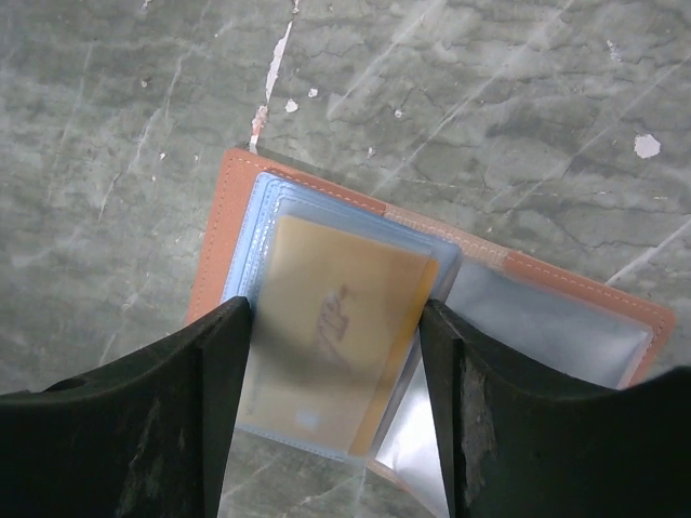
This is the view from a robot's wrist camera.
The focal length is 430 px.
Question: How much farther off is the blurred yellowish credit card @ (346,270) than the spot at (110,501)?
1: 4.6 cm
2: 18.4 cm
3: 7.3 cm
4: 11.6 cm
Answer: 3: 7.3 cm

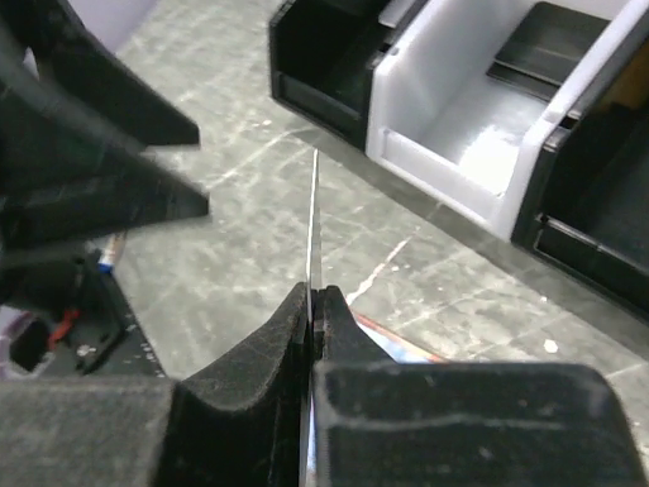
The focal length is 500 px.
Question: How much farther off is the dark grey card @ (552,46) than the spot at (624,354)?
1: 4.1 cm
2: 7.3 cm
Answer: 2: 7.3 cm

